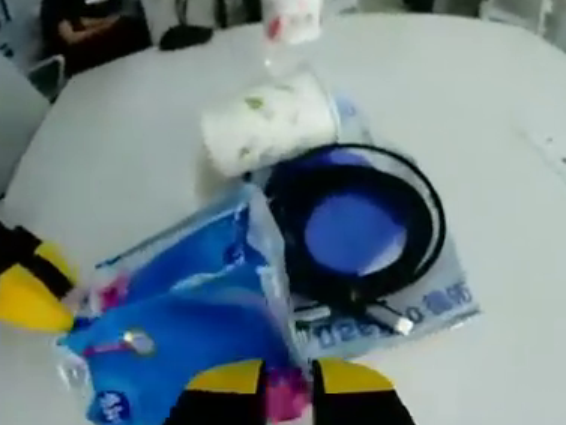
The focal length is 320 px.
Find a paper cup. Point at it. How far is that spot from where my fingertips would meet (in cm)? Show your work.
Where the fingertips would meet: at (309, 345), depth ≈ 12.8 cm
Paper cup: at (287, 116), depth ≈ 18.7 cm
Forward = object depth - fingertip depth = 18.7 - 12.8 = 5.9 cm
Right of the fingertips ≈ -0.9 cm
Down from the fingertips ≈ -11.6 cm
Straight-line distance = √(forward² + right² + down²) = √(5.9² + (-0.9)² + (-11.6)²) = 13.0 cm
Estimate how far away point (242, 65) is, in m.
0.391
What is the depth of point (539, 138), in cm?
26.0
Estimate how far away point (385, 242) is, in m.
0.182
